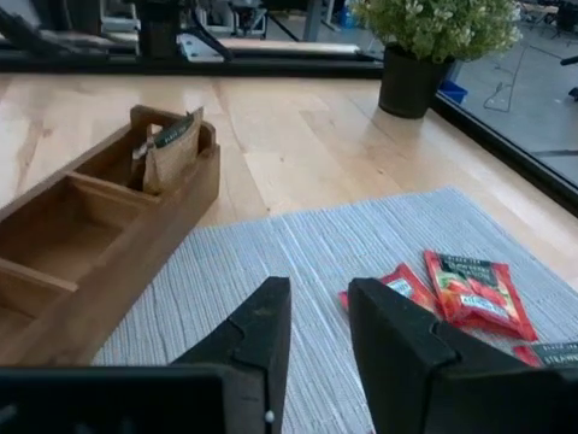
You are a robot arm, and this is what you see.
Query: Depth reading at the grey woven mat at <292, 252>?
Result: about 11.4 in
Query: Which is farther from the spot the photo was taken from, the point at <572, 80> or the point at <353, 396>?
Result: the point at <572, 80>
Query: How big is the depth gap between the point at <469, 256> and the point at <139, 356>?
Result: about 4.1 in
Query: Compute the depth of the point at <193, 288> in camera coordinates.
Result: about 9.8 in
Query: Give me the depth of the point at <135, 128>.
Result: about 11.4 in
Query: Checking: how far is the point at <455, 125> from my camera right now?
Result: about 20.6 in
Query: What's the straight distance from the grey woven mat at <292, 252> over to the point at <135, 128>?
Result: about 5.9 in
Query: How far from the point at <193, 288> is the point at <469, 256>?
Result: about 8.5 in
